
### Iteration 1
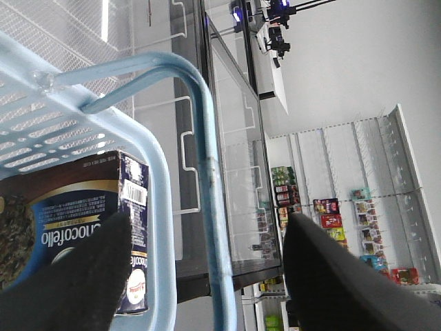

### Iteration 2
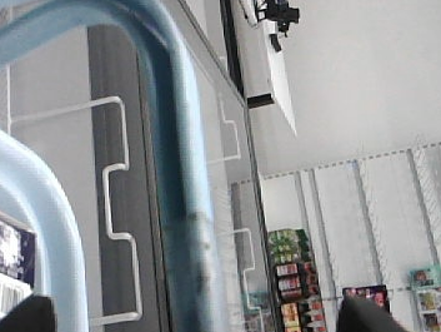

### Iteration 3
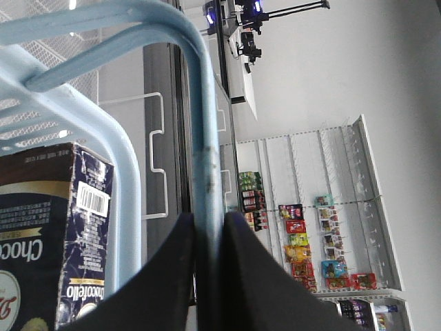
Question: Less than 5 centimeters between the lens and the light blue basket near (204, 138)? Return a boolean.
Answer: False

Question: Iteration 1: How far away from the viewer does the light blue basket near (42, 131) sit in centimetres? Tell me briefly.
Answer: 27.9 centimeters or so.

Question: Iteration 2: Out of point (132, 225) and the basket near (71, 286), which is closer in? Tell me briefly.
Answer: Going with the basket near (71, 286).

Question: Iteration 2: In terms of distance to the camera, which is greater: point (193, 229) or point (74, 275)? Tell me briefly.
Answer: point (74, 275)

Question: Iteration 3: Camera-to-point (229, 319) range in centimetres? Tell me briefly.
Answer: I'd estimate 8.7 centimeters.

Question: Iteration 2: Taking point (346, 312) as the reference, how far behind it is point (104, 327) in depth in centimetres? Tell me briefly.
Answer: Roughly 70.1 centimeters farther from the camera.

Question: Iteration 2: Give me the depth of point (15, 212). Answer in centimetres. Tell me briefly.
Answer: Roughly 27.0 centimeters.

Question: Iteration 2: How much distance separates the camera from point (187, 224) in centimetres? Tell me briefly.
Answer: Maybe 11.6 centimeters.

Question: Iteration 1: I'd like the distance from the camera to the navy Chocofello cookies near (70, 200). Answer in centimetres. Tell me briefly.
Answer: About 27.8 centimeters.

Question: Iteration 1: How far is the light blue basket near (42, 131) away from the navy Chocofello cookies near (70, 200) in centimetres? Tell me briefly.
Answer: Roughly 6.1 centimeters.

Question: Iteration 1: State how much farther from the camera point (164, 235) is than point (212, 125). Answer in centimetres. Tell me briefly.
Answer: Estimated 14.9 centimeters.

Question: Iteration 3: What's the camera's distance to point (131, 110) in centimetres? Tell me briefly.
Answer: It's 92.6 centimeters away.

